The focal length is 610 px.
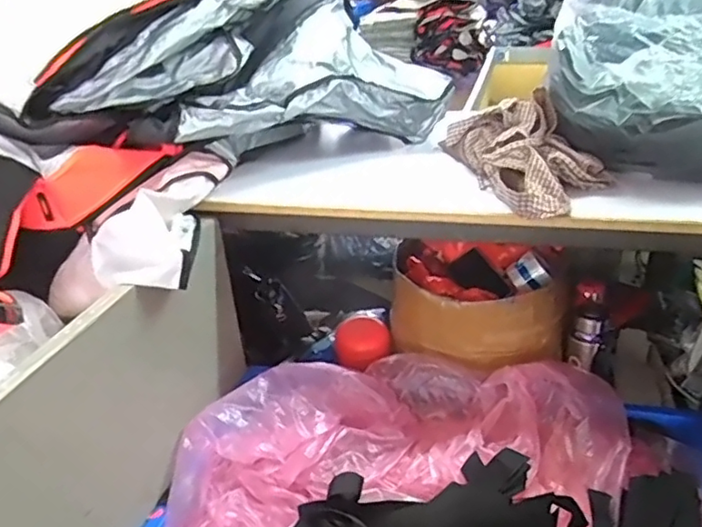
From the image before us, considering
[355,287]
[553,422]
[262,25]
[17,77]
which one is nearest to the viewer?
[17,77]

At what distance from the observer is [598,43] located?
2.762 ft

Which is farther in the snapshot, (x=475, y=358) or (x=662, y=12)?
(x=475, y=358)

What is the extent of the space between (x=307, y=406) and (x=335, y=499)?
8.16 inches

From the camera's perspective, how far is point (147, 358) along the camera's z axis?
3.170ft

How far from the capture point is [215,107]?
1.020m

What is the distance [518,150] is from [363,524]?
601mm

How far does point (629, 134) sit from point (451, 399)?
52.2 cm

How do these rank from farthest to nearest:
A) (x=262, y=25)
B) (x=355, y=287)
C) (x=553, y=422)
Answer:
(x=355, y=287) → (x=262, y=25) → (x=553, y=422)

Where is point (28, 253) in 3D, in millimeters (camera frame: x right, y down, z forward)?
(-477, -12, 941)

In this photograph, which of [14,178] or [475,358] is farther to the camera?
[475,358]

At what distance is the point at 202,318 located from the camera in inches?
40.02

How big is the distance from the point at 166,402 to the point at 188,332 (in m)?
0.121

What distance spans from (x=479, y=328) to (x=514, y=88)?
1601 mm

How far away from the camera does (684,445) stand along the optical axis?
3.032ft

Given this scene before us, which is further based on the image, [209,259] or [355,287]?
[355,287]

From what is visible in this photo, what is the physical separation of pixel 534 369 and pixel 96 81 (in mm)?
806

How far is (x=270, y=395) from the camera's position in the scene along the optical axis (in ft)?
3.371

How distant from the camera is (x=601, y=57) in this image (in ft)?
2.793

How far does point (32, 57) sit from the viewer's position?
90.1cm

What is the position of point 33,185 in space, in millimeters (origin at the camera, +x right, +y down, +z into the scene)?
(-457, -110, 920)

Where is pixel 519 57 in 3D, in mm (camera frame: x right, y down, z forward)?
(647, -783, 2327)

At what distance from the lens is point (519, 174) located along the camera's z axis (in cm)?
93.2
